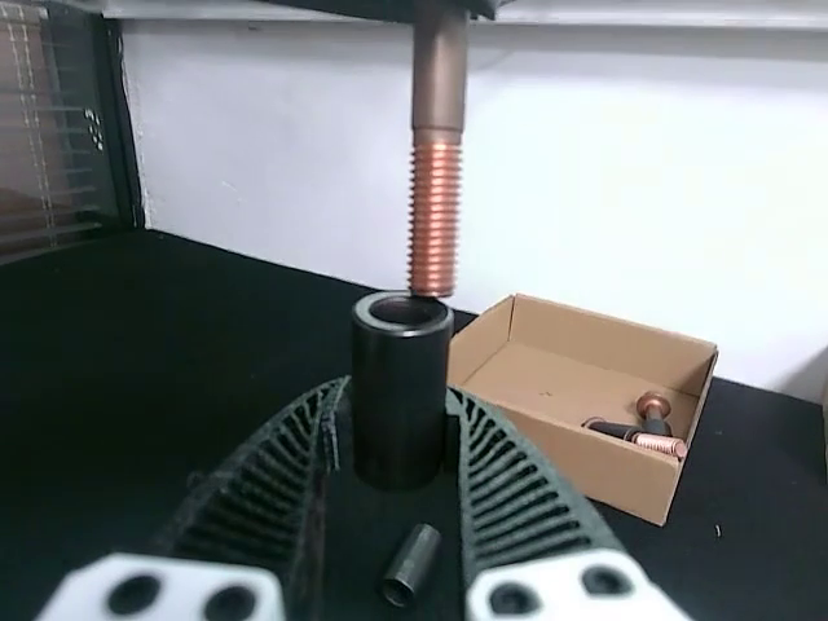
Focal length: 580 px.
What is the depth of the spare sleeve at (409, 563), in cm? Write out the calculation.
Real size ≈ 1.6 cm
Endpoints: (395, 556), (427, 573)
Size in the image = sqrt((427 - 395)^2 + (573 - 556)^2) = 36 px
Depth = focal length * real size / size in the image = 580 * 1.6 / 36 = 25.8 cm
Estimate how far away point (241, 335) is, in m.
0.47
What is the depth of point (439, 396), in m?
0.12
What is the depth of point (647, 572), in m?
0.27
